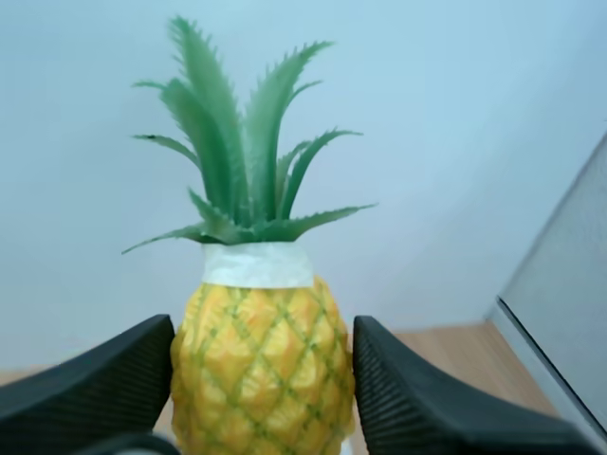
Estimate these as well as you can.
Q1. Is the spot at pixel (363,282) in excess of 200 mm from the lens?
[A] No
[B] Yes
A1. B

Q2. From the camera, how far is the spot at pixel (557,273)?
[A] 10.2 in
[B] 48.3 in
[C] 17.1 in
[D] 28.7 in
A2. C

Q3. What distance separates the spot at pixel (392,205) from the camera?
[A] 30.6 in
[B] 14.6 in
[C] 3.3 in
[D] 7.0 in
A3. B

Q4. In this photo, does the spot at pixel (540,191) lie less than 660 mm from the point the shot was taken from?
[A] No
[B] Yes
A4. B

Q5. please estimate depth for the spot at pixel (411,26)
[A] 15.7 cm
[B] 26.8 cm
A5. B

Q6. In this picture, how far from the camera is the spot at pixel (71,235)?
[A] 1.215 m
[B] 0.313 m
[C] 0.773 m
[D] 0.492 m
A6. B

